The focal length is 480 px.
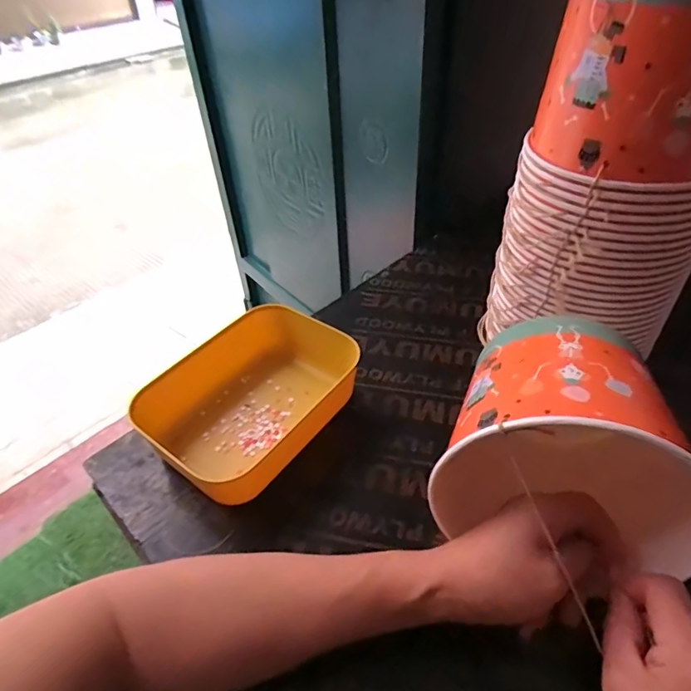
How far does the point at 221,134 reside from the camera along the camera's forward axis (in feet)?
3.869

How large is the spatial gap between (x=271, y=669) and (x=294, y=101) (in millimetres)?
837

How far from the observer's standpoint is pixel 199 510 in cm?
39.8

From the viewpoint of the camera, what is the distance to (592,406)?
0.884 feet

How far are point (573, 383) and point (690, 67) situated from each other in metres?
0.211

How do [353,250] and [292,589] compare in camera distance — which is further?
[353,250]

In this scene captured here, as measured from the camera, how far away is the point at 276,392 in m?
0.494

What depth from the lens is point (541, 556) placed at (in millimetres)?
283

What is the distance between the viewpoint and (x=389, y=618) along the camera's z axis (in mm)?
290

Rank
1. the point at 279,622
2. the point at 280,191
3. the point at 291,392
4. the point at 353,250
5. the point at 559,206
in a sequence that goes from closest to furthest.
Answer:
1. the point at 279,622
2. the point at 559,206
3. the point at 291,392
4. the point at 353,250
5. the point at 280,191

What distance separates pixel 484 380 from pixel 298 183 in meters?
0.712

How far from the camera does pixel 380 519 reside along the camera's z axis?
0.390 metres

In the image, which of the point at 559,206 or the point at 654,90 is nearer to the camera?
the point at 654,90

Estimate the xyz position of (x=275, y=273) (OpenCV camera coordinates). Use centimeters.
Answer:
(-18.1, -18.5, 123.7)

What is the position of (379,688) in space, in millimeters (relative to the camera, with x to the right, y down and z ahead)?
(22, 218, 304)

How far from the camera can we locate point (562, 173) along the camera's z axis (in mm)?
368

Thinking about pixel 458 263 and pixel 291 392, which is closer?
pixel 291 392

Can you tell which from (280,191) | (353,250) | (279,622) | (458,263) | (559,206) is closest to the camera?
(279,622)

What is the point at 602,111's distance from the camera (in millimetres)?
330

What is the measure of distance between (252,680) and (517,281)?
1.239 ft

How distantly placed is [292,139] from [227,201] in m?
0.460

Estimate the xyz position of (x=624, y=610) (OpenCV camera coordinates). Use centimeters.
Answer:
(17.1, 16.3, 29.4)

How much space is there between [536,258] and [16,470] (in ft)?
6.244
